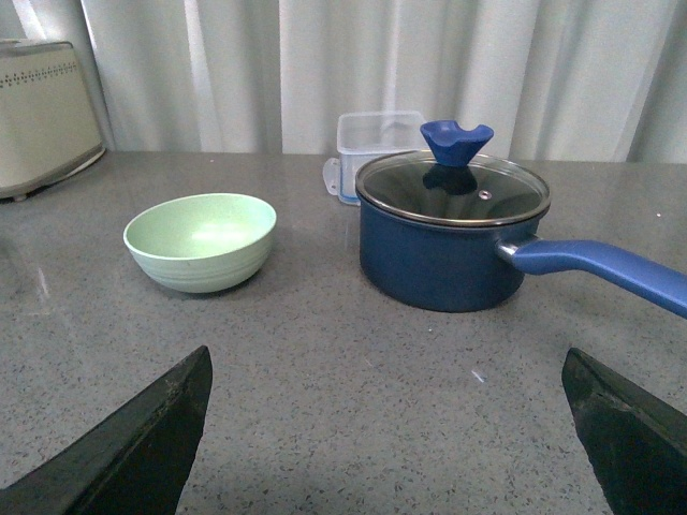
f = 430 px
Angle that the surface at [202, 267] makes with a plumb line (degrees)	14
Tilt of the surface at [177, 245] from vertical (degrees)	36
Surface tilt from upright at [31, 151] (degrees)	0
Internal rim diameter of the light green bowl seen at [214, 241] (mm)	125
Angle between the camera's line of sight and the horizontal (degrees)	30
